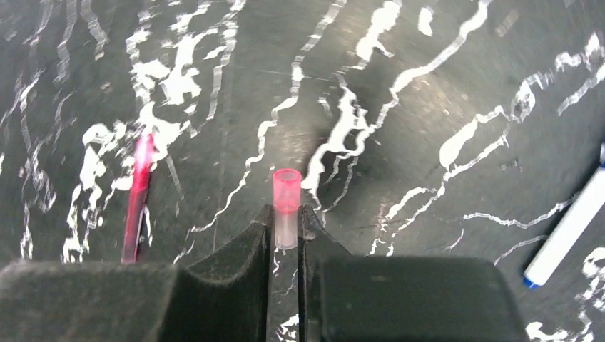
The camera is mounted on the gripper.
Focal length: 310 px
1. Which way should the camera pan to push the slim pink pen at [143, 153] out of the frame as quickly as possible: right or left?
right
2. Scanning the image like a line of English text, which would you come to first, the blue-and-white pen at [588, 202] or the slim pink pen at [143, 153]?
the slim pink pen
